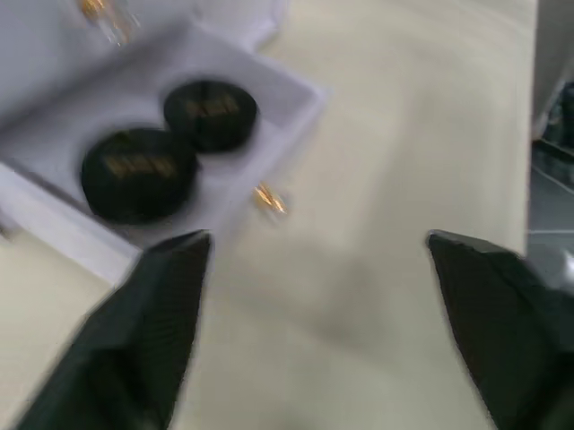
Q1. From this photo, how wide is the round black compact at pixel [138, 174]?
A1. 4.7 centimetres

